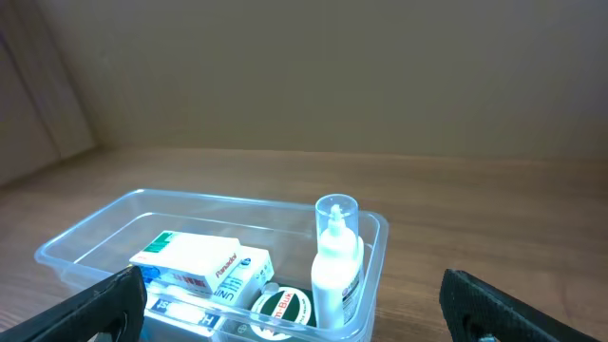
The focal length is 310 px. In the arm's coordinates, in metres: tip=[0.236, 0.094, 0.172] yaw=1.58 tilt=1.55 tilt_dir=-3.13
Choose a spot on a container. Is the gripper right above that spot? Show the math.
Container: at (89, 252)
Where the gripper would land: below the image
Offset right in the image ≈ -0.250 m
Offset up in the image ≈ 0.190 m
Image right, in the arm's axes = (cos(yaw), sin(yaw)) = (cos(1.58), sin(1.58)) = (-0.009, 1.000)
Image up, in the arm's axes = (-sin(yaw), cos(yaw)) = (-1.000, -0.009)
Move = offset right * image right + offset up * image up = -0.250 * (-0.009, 1.000) + 0.190 * (-1.000, -0.009) = (-0.188, -0.252) m
New position = tip + move = (0.236, 0.094) + (-0.188, -0.252) = (0.048, -0.158) m
Distance to move = sqrt((-0.188)^2 + (-0.252)^2) = 0.314 m
Lined up (within 0.02 m)? 0.314 >= 0.02, so no
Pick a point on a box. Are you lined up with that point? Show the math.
Box: at (191, 260)
Where the gripper would land: below the image
Offset right in the image ≈ -0.125 m
Offset up in the image ≈ 0.164 m
Image right, in the arm's axes = (cos(yaw), sin(yaw)) = (cos(1.58), sin(1.58)) = (-0.009, 1.000)
Image up, in the arm's axes = (-sin(yaw), cos(yaw)) = (-1.000, -0.009)
Move = offset right * image right + offset up * image up = -0.125 * (-0.009, 1.000) + 0.164 * (-1.000, -0.009) = (-0.163, -0.126) m
New position = tip + move = (0.236, 0.094) + (-0.163, -0.126) = (0.073, -0.032) m
Distance to move = sqrt((-0.163)^2 + (-0.126)^2) = 0.206 m
Lined up (within 0.02 m)? 0.206 >= 0.02, so no
